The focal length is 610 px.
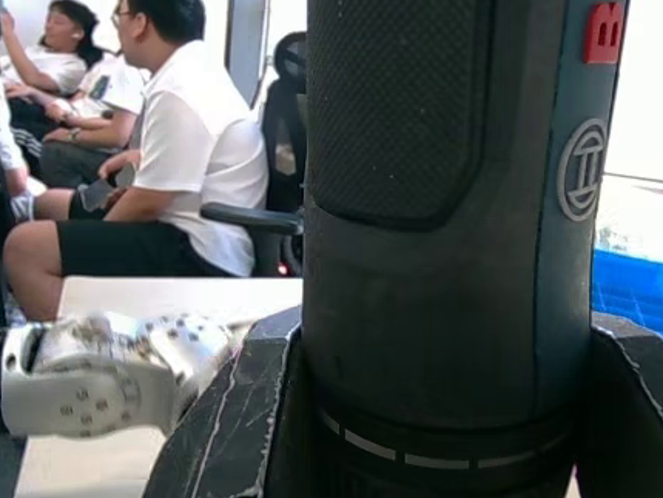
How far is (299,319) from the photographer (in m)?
0.084

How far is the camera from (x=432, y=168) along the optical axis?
0.061m

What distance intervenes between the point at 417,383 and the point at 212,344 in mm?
306

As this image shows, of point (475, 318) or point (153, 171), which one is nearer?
point (475, 318)

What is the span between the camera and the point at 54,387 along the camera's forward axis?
1.110 ft

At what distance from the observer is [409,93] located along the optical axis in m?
0.060

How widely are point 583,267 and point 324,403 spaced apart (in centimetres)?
3.6

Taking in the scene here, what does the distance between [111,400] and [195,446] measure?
0.991 feet

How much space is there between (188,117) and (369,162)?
143.5cm

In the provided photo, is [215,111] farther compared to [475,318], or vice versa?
[215,111]

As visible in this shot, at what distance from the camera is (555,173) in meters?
0.060

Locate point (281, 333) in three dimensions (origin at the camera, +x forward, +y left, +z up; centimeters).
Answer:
(8.0, 0.6, -1.1)

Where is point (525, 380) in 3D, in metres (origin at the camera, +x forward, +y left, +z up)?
(0.068, -0.022, -0.015)

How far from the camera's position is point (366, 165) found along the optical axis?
64 millimetres

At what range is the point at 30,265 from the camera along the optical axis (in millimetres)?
1342

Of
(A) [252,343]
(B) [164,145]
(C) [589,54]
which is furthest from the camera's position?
(B) [164,145]

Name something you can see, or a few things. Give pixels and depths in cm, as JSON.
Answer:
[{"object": "round emblem", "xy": [582, 170], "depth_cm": 6.2}]

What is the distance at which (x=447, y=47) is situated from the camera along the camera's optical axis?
0.189 ft
